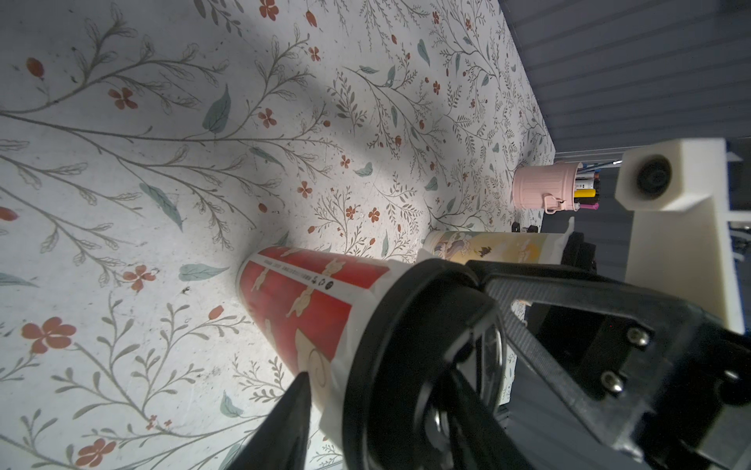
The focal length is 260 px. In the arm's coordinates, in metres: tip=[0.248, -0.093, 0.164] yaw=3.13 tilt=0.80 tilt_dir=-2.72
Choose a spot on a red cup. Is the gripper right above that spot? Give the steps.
Red cup: at (300, 310)
Where the gripper would land: (374, 384)
Error right in the image ≈ -0.003 m
Error up in the image ≈ 0.012 m
Image right, in the arm's axes = (cos(yaw), sin(yaw)) = (cos(3.13), sin(3.13)) = (-1.000, 0.012)
Image up, in the arm's axes = (-sin(yaw), cos(yaw)) = (-0.012, -1.000)
Move = error right × image right + error up × image up = -0.003 × (-1.000, 0.012) + 0.012 × (-0.012, -1.000) = (0.003, -0.012) m
New position = tip + move = (0.248, -0.093) + (0.003, -0.012) = (0.251, -0.105) m
Length of the move = √(0.003² + (-0.012)²) = 0.012 m
Lined up (within 0.02 m)? 0.012 < 0.02, so yes
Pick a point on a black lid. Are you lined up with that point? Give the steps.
Black lid: at (405, 367)
Where the gripper would land: (374, 384)
Error right in the image ≈ -0.002 m
Error up in the image ≈ 0.016 m
Image right, in the arm's axes = (cos(yaw), sin(yaw)) = (cos(3.13), sin(3.13)) = (-1.000, 0.012)
Image up, in the arm's axes = (-sin(yaw), cos(yaw)) = (-0.012, -1.000)
Move = error right × image right + error up × image up = -0.002 × (-1.000, 0.012) + 0.016 × (-0.012, -1.000) = (0.002, -0.016) m
New position = tip + move = (0.248, -0.093) + (0.002, -0.016) = (0.250, -0.109) m
Length of the move = √(0.002² + (-0.016)²) = 0.016 m
Lined up (within 0.02 m)? 0.016 < 0.02, so yes
